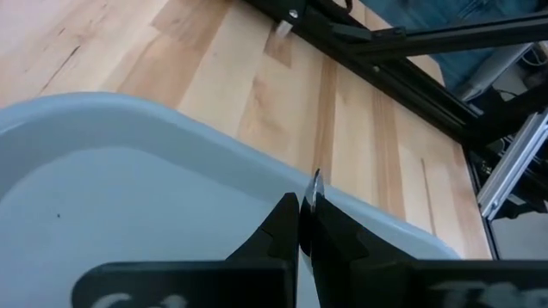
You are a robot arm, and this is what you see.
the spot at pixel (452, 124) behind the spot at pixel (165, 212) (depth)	227 mm
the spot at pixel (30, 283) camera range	114 mm
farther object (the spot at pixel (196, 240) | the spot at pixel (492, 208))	The spot at pixel (492, 208)
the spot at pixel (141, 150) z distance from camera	159 mm
